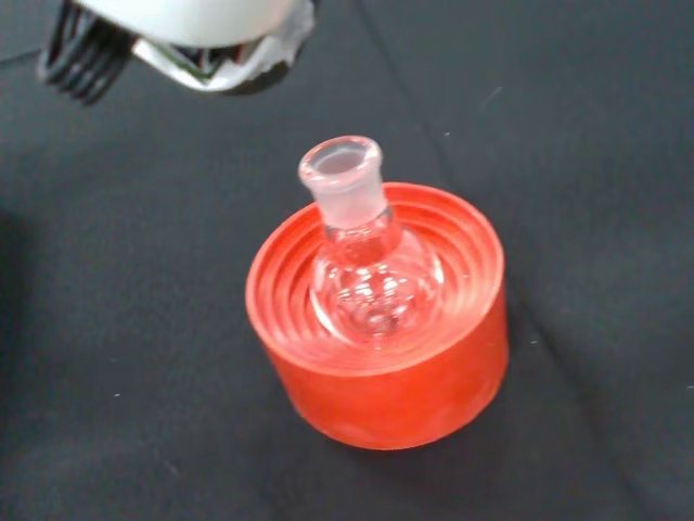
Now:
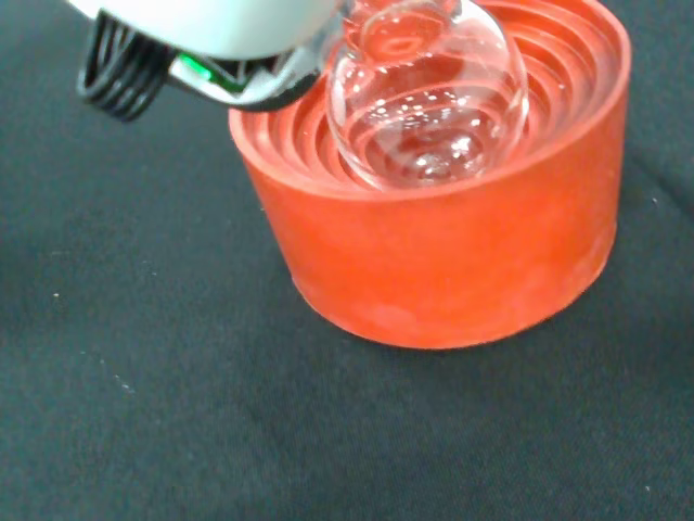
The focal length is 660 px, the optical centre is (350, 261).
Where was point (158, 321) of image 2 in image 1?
[193, 420]
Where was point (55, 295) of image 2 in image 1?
[117, 395]
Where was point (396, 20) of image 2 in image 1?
[357, 242]
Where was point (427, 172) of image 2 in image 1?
[377, 333]
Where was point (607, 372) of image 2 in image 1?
[490, 471]
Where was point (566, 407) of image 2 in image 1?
[462, 495]
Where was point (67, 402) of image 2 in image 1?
[133, 480]
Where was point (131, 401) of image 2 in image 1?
[178, 481]
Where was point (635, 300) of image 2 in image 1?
[513, 418]
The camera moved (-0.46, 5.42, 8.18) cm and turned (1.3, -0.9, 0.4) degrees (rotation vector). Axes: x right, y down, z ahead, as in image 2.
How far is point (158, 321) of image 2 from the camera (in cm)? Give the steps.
Same point in image 1: (193, 420)
Lens distortion: small
Corrected for the turn = (193, 420) rotated by (-1.3, 0.9, -0.4) degrees = (204, 436)
Disparity in y = 436 - 321 = 115 px
Pixels from centre = 436 - 261 = 175 px
Depth = (focal length * move down - pixels from centre * move ahead) / disparity = (660 * 5.42 - 175 * 8.18) / 115 = (3577.2 - 1431.5) / 115 = 2145.7 / 115 = 18.7 cm
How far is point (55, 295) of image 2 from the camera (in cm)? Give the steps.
Same point in image 1: (117, 395)
Lens distortion: small
Corrected for the turn = (117, 395) rotated by (-1.3, 0.9, -0.4) degrees = (128, 411)
Disparity in y = 411 - 295 = 116 px
Pixels from centre = 411 - 261 = 150 px
Depth = (focal length * move down - pixels from centre * move ahead) / disparity = (660 * 5.42 - 150 * 8.18) / 116 = (3577.2 - 1227) / 116 = 2350.2 / 116 = 20.3 cm
